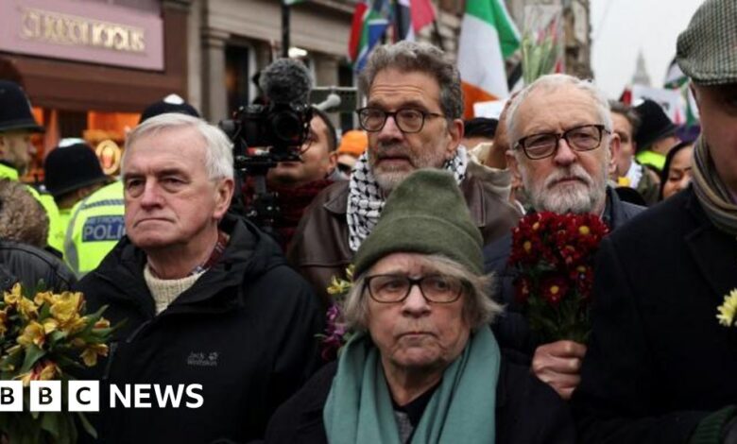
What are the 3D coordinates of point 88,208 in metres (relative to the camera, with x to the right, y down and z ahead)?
(-1.40, -0.07, 5.86)

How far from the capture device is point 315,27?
1043 inches

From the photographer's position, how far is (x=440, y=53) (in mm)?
4102

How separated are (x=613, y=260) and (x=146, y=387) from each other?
5.55 feet

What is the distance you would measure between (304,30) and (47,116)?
9.08 metres

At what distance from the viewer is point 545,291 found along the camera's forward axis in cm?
295

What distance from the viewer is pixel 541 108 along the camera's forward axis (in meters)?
3.53

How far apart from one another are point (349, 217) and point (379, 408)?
1.38 metres

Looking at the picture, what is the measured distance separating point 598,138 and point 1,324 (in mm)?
1888

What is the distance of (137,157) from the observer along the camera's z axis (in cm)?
382

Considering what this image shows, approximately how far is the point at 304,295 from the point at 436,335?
0.97m

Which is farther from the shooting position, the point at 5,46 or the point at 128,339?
the point at 5,46

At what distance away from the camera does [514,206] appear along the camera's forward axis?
458cm

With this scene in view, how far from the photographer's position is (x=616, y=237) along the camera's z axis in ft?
8.64

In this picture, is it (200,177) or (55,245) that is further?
(55,245)

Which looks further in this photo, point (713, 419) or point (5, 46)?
point (5, 46)

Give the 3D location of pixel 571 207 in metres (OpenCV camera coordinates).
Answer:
(0.60, -0.04, 3.47)

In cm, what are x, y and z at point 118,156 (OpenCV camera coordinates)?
(-234, -61, 1091)

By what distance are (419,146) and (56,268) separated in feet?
5.34

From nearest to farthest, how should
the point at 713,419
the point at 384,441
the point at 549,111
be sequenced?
1. the point at 713,419
2. the point at 384,441
3. the point at 549,111

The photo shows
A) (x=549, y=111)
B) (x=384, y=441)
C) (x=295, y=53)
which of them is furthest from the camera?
(x=295, y=53)

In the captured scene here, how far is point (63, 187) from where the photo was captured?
7.09 metres

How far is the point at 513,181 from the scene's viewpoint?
15.6 ft
